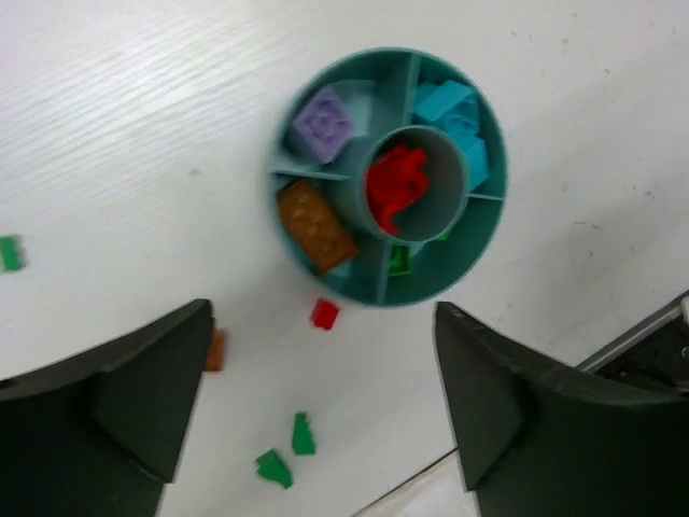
From the fingertips, the distance to the teal bowl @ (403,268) comes to 6.6 inches.
The forward distance from the fingertips along the tool axis to the small red lego @ (324,315) is 3.9 inches.
